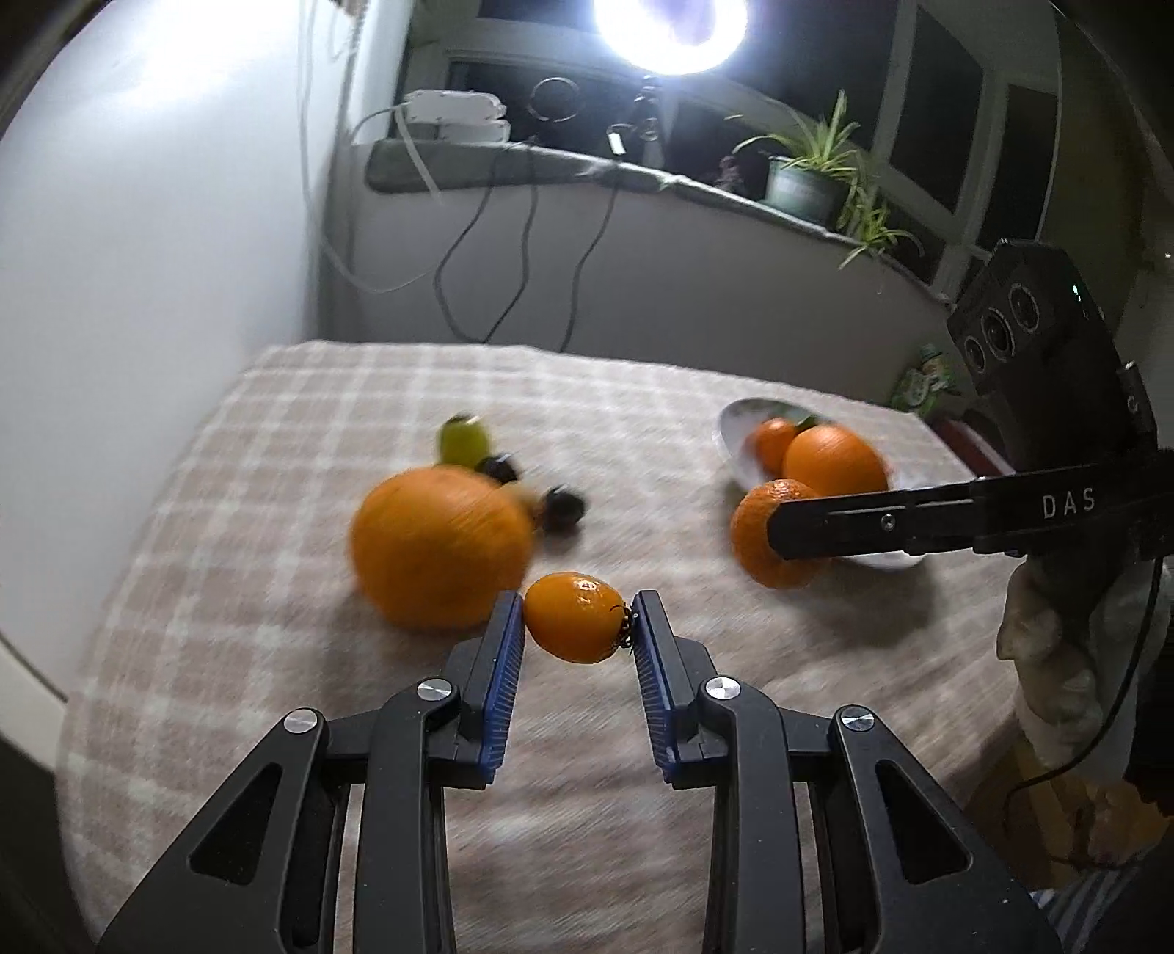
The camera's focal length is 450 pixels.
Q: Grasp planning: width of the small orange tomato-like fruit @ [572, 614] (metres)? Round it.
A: 0.03 m
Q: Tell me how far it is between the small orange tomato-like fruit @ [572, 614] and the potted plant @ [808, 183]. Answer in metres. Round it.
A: 0.86 m
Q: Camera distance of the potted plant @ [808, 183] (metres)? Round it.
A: 0.59 m
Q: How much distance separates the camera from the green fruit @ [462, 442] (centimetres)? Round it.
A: 24 cm
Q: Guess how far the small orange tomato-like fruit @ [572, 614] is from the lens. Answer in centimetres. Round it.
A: 11 cm
